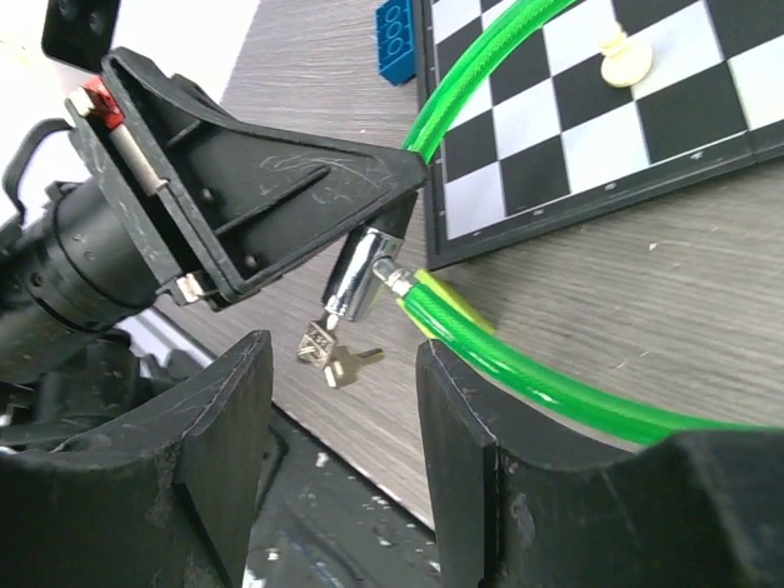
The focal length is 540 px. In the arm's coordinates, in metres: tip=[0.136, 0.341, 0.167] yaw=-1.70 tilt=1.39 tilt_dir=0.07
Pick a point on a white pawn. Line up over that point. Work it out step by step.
White pawn: at (629, 53)
Going straight down, the gripper lands at: (589, 420)
Offset right in the picture: about 0.062 m
Offset up in the picture: about 0.151 m
Picture right, in the arm's axes = (cos(yaw), sin(yaw)) = (cos(-1.70), sin(-1.70)) = (-0.129, -0.992)
Picture up, in the arm's axes = (-sin(yaw), cos(yaw)) = (0.992, -0.129)
Move = offset right * picture right + offset up * picture up = 0.062 * (-0.129, -0.992) + 0.151 * (0.992, -0.129) = (0.142, -0.081) m
Goal = tip + move = (0.136, 0.341) + (0.142, -0.081) = (0.278, 0.260) m
Length of the move = sqrt(0.142^2 + (-0.081)^2) = 0.163 m
Lined up already (within 0.02 m)? 0.163 >= 0.02, so no
